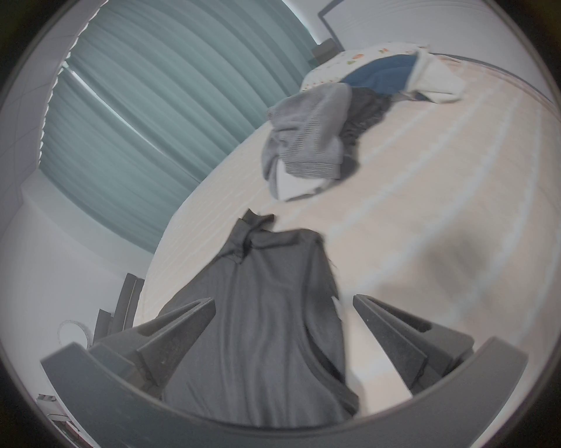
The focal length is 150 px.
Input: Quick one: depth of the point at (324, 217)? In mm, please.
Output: 209 millimeters
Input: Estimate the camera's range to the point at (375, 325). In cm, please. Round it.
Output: 6 centimeters
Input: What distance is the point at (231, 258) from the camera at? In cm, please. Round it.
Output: 28 centimeters
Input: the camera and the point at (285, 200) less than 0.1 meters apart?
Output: no
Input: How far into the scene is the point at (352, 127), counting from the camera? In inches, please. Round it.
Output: 9 inches
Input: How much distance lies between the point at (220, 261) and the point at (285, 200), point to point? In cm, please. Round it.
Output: 19 centimeters
